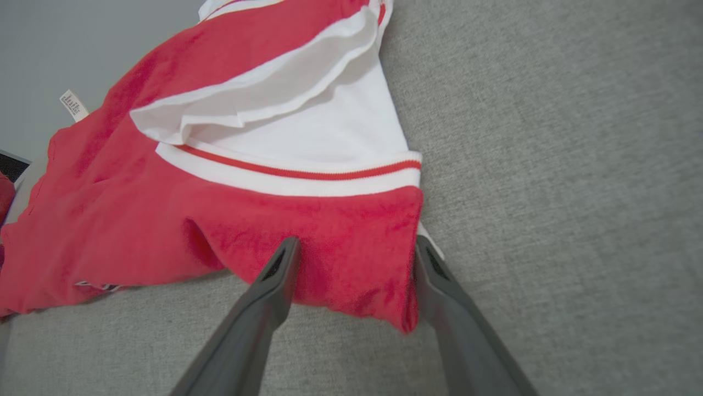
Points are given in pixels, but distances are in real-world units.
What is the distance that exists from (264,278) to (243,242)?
1.55 inches

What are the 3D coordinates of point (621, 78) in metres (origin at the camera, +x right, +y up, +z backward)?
(0.094, 0.041, -0.089)

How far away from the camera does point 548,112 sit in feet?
0.314

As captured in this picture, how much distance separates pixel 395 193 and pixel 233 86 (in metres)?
0.096

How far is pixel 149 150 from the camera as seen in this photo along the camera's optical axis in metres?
0.171

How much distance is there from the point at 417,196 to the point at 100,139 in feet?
0.829

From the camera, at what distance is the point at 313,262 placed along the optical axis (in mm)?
106

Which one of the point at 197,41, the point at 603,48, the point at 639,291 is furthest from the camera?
the point at 197,41

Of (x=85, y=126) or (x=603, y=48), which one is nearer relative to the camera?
(x=603, y=48)

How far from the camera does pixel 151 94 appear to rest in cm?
20.2

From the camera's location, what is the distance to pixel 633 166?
0.080 metres

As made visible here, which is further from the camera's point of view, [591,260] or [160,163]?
[160,163]

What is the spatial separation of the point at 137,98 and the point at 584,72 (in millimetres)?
281

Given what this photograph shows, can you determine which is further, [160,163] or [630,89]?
[160,163]

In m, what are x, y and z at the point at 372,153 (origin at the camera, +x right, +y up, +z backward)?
(0.009, 0.018, -0.114)

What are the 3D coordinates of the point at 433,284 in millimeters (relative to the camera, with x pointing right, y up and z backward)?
(24, -25, -78)

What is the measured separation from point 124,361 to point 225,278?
8.2cm

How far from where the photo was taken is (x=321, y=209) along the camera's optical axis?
0.111 meters

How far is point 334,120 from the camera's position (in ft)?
0.411

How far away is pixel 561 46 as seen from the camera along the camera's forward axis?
0.103 metres

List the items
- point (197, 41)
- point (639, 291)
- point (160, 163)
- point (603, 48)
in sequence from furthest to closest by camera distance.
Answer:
point (197, 41) → point (160, 163) → point (603, 48) → point (639, 291)

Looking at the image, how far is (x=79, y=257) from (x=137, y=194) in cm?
5.9

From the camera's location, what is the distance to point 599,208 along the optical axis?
3.19 inches
